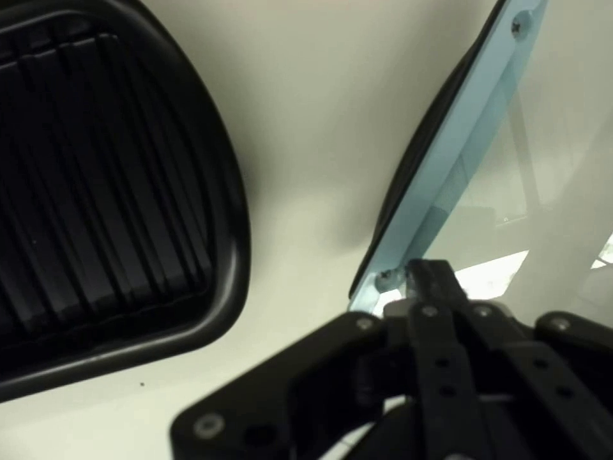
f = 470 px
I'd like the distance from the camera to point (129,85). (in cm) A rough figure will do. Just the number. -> 21
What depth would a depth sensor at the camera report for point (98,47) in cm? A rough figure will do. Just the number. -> 21
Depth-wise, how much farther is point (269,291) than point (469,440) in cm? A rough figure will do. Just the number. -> 16
